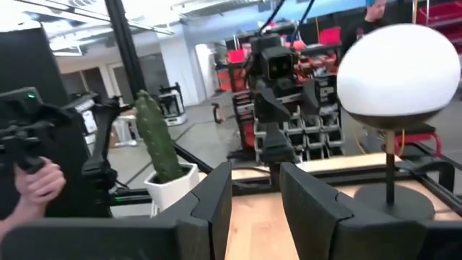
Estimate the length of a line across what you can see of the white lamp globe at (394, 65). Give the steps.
True size: about 18.4 cm
Opposite edges: (381, 28), (414, 123)
Size in the image = sqrt((414 - 381)^2 + (123 - 28)^2) = 101 px
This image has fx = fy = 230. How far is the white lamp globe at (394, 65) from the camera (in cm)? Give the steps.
Distance = focal length * true size / size in the image = 230 * 18.4 / 101 = 41.9 cm
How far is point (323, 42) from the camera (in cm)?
209.6
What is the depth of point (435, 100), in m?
0.385
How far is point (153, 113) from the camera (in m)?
0.558
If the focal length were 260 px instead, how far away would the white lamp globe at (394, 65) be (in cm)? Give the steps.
Distance = focal length * true size / size in the image = 260 * 18.4 / 101 = 47.4 cm
